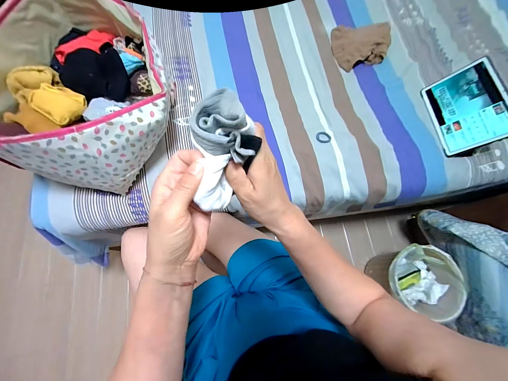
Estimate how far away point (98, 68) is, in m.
0.476
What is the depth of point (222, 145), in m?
0.204
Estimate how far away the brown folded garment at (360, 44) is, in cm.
75.2
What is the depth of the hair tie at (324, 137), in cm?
64.6
